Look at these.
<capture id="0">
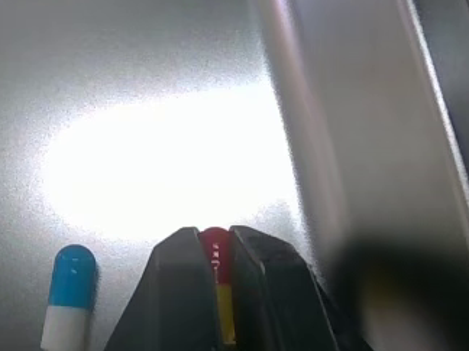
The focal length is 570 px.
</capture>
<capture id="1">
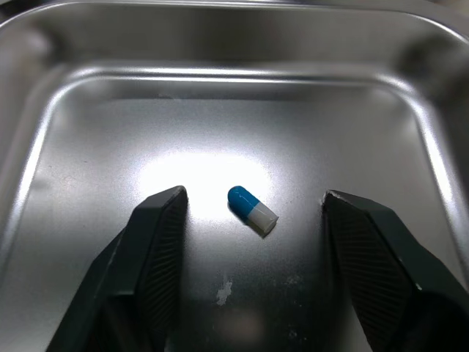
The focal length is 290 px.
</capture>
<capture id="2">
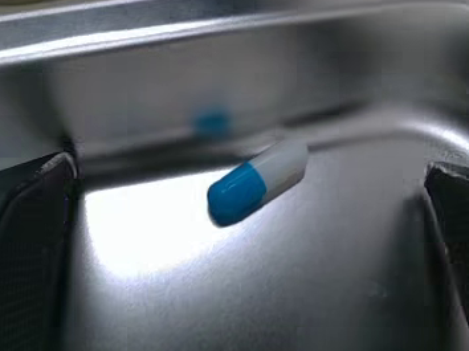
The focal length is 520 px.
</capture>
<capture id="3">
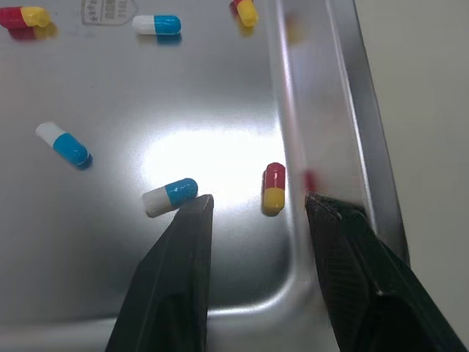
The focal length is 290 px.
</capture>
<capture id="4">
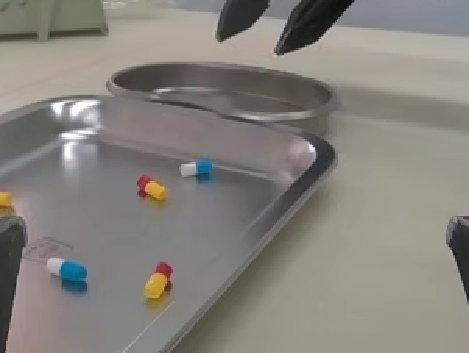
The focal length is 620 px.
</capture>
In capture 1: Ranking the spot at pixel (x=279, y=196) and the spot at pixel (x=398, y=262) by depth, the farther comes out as the spot at pixel (x=279, y=196).
